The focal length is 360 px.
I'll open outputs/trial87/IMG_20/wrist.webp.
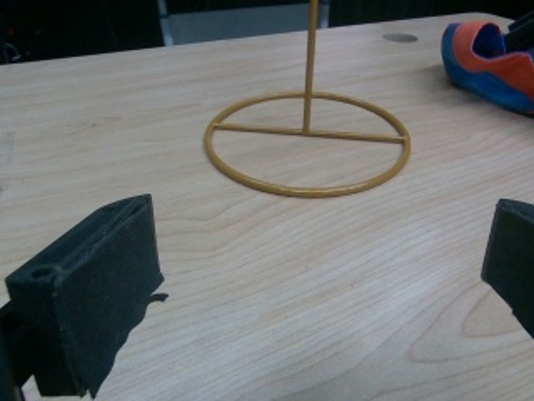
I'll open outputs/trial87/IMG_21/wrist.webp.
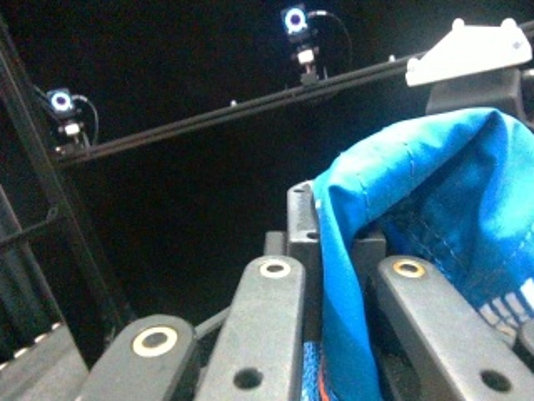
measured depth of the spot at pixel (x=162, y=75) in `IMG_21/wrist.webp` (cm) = 129.7
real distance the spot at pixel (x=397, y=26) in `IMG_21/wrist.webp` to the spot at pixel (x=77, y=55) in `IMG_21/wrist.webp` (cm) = 113.2
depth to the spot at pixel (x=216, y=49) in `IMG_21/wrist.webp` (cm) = 121.0
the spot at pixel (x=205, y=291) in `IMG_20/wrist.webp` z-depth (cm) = 17.5
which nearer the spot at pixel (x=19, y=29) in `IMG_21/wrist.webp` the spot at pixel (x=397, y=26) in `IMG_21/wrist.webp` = spot at pixel (x=397, y=26) in `IMG_21/wrist.webp`
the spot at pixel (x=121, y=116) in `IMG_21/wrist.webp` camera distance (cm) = 139.3
